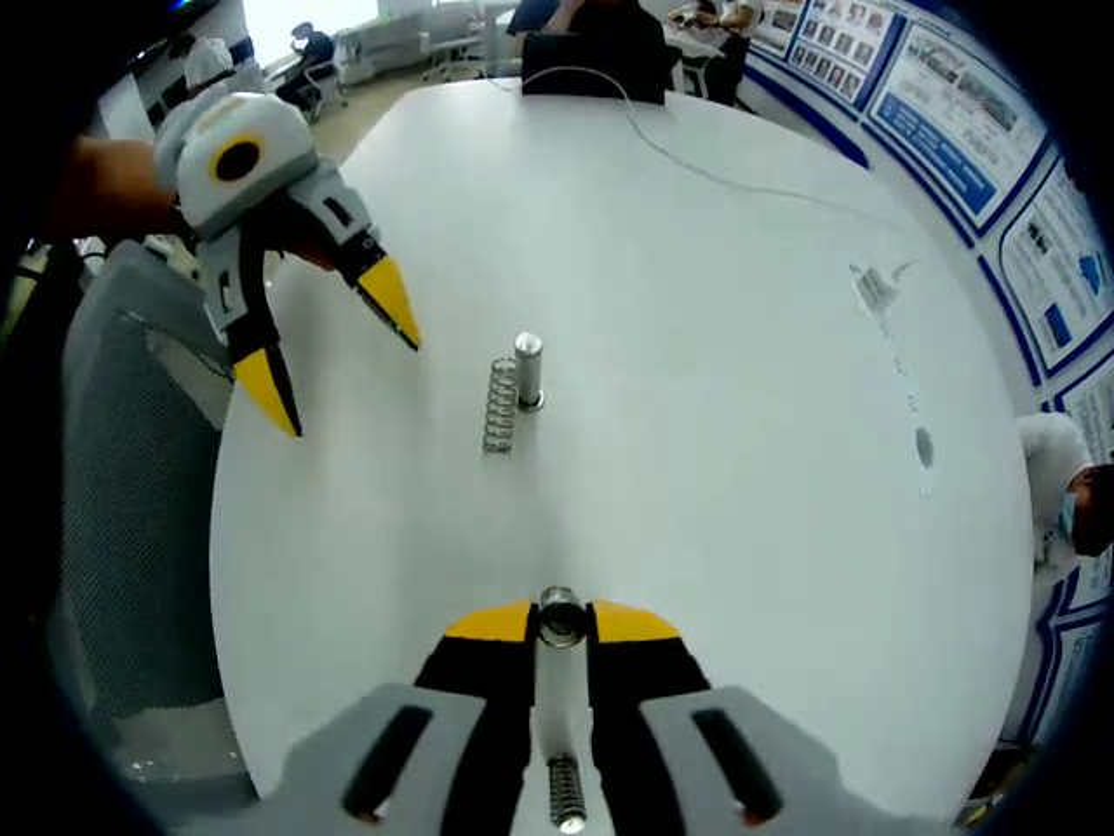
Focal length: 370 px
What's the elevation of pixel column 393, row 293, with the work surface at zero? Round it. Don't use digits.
Six centimetres

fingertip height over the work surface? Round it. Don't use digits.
Five centimetres

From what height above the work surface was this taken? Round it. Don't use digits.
Nineteen centimetres

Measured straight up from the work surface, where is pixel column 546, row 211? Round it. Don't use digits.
Zero centimetres

